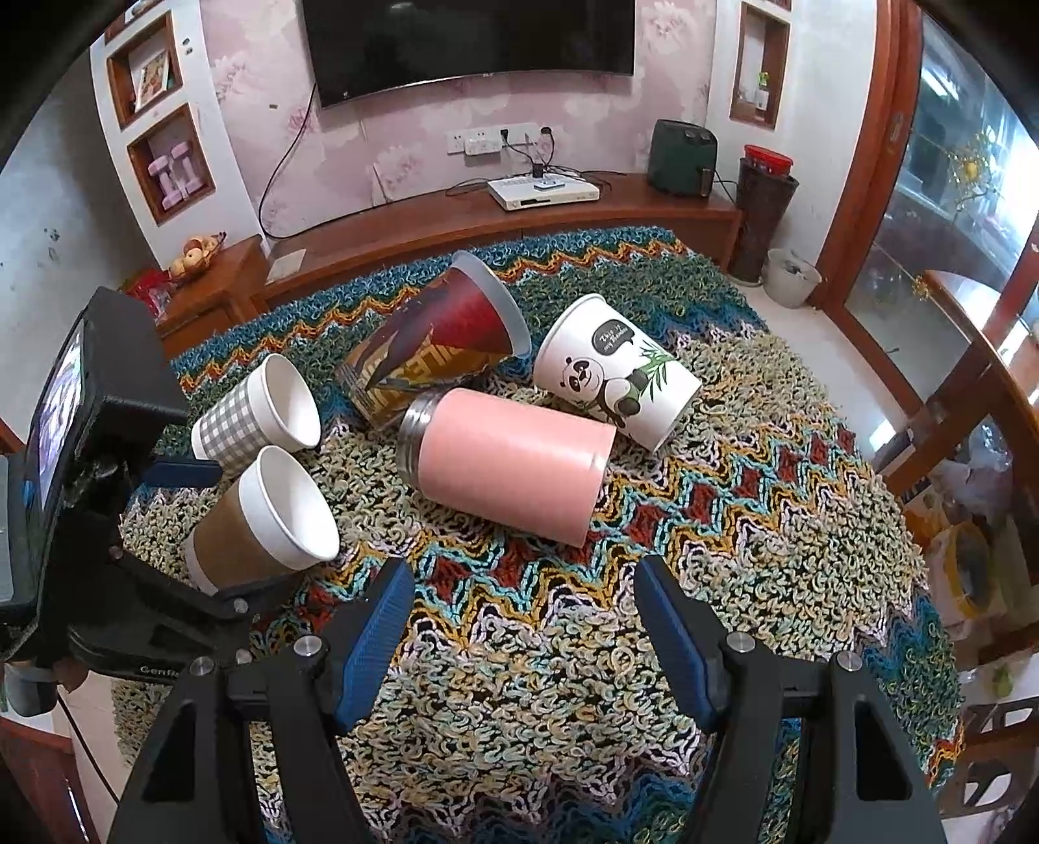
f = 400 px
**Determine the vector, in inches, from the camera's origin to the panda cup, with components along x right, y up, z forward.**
1.5, 2.1, 8.4

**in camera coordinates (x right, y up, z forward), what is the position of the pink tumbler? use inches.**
-0.2, -0.1, 7.1

